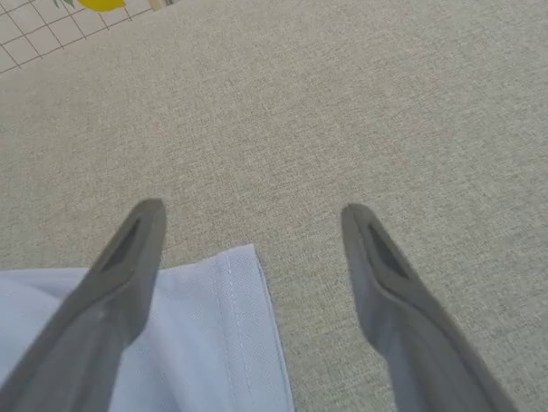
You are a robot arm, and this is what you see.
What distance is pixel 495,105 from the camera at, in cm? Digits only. 24.0
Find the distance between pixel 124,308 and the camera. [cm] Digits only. 8.3
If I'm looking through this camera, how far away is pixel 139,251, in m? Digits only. 0.091
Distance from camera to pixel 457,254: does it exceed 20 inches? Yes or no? No.
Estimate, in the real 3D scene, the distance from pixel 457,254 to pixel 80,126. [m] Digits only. 0.240
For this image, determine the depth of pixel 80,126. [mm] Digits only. 290
